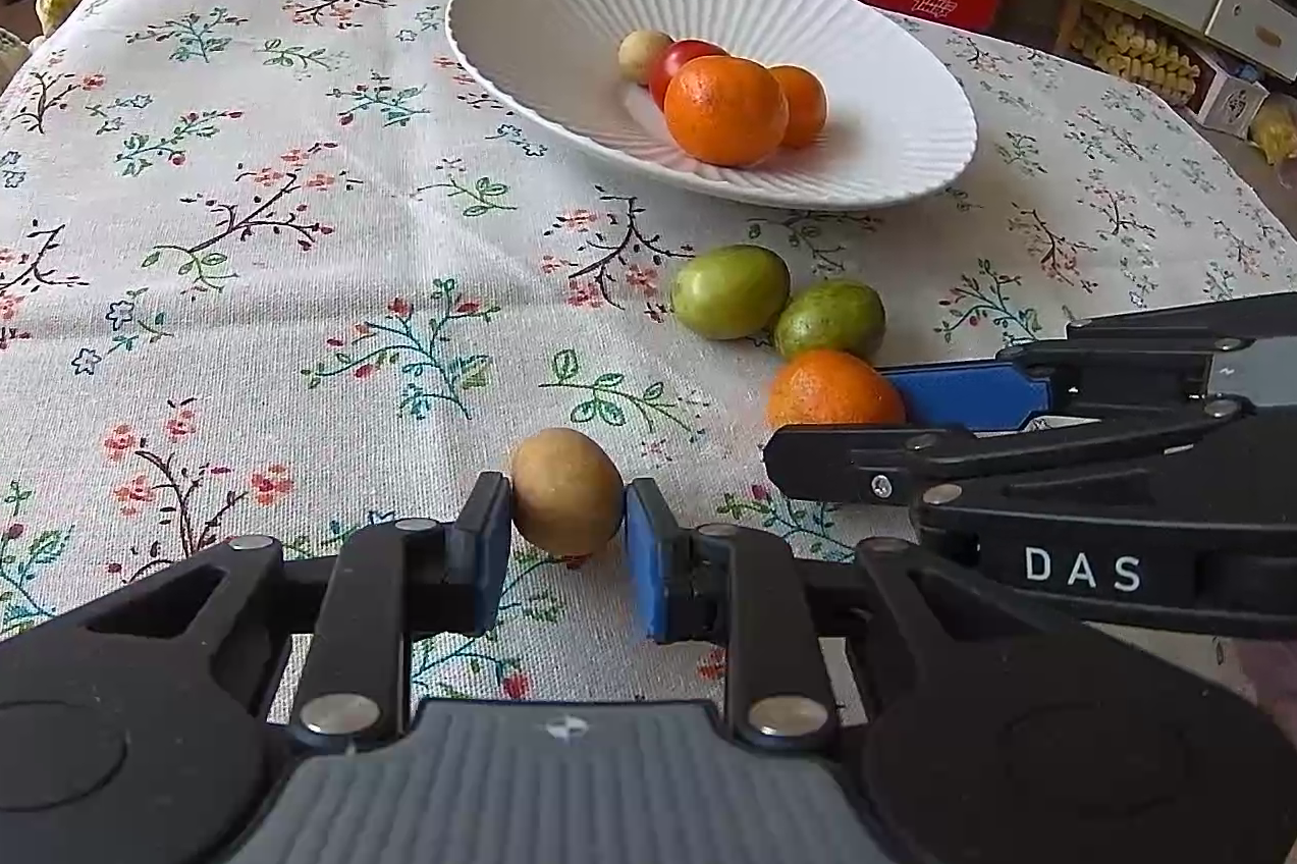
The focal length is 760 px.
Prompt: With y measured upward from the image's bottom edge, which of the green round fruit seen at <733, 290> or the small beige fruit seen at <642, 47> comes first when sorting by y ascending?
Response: the green round fruit

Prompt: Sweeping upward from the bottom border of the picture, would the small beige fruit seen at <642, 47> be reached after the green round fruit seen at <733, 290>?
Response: yes

